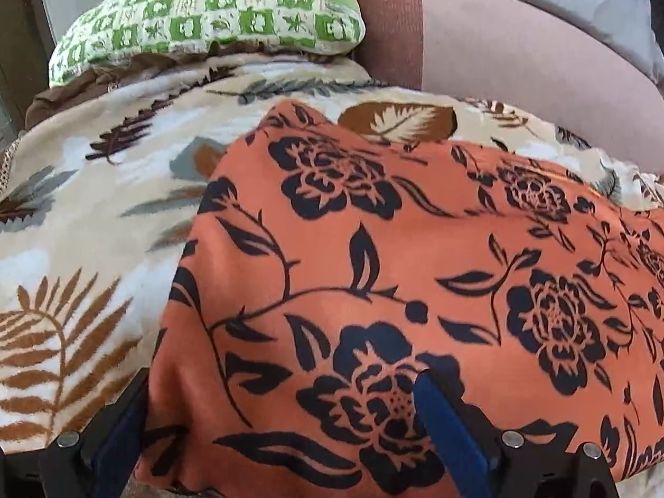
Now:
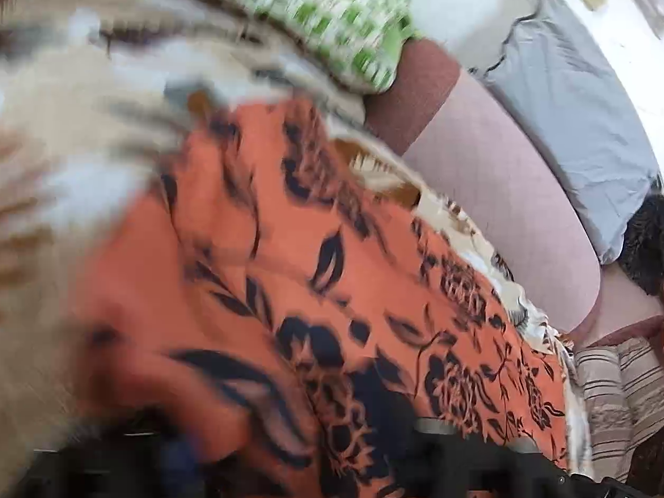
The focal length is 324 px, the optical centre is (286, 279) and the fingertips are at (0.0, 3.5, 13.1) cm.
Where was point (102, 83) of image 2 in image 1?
[117, 189]
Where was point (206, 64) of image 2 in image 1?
[194, 118]
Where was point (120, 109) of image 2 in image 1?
[141, 203]
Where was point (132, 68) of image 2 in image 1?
[134, 160]
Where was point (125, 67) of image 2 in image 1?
[129, 163]
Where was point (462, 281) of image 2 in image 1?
[529, 182]
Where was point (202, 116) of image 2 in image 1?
[209, 171]
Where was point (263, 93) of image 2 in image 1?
[257, 113]
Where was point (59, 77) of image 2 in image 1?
[80, 205]
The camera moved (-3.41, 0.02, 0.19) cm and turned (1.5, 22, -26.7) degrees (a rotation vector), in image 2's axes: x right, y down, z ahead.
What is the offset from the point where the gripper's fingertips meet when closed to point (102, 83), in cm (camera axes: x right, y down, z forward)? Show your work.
Same point in image 1: (117, 189)
Lens distortion: too large to triangulate
Estimated depth ≈ 16.3 cm
Right of the camera ≈ -12.4 cm
Down from the camera ≈ -13.2 cm
From the fingertips = (right, down, depth) − fingertips = (-12.4, -13.2, 16.3) − (0.0, 3.5, 13.1) = (-12.4, -16.7, 3.2) cm
If I closed now, would that point be between the fingertips? no
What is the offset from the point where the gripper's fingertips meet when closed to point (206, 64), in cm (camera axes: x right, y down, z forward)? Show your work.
Same point in image 1: (194, 118)
Lens distortion: too large to triangulate
Estimated depth ≈ 24.3 cm
Right of the camera ≈ -7.3 cm
Down from the camera ≈ -19.8 cm
From the fingertips = (right, down, depth) − fingertips = (-7.3, -19.8, 24.3) − (0.0, 3.5, 13.1) = (-7.3, -23.3, 11.2) cm
If I closed now, would that point be between the fingertips? no
